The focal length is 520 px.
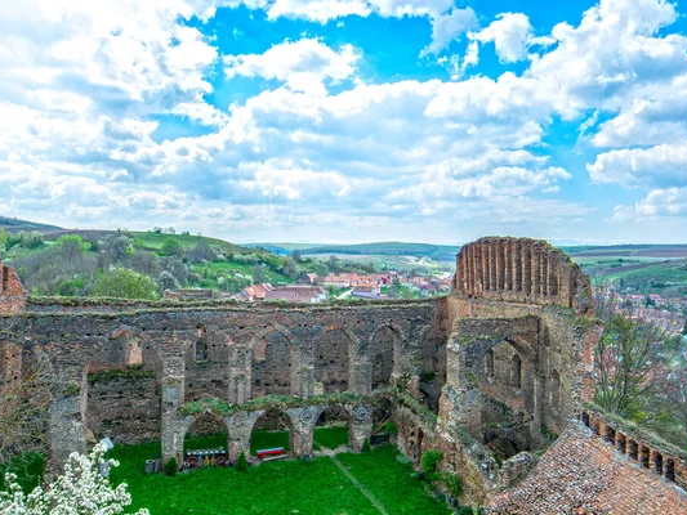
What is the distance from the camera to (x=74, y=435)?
23464 millimetres

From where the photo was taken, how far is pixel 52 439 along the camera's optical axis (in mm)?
23311

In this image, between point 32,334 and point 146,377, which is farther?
point 146,377

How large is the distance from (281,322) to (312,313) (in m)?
1.81

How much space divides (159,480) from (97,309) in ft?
35.1

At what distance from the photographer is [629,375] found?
32274 millimetres

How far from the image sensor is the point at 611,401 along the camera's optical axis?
1257 inches

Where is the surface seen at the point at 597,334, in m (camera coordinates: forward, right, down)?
(22.82, 11.13, 3.37)

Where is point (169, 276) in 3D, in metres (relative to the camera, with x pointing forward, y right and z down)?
(75.28, -25.09, 2.73)

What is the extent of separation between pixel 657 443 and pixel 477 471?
24.1 feet

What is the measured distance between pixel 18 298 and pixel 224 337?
10.8m

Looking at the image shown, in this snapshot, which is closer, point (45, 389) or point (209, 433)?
point (45, 389)

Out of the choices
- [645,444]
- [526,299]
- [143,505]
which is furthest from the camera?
[526,299]

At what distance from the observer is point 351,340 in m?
29.7

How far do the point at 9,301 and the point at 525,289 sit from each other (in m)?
26.6

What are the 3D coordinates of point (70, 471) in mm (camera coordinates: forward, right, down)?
(12702, -6644, 5225)

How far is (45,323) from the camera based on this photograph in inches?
958

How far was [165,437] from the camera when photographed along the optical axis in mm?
24919

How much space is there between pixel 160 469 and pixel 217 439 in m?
4.40

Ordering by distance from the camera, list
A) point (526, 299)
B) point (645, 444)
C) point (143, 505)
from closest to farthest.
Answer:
point (645, 444) < point (143, 505) < point (526, 299)

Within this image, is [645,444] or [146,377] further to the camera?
[146,377]

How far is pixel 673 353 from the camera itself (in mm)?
51716

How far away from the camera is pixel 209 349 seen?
99.4 ft
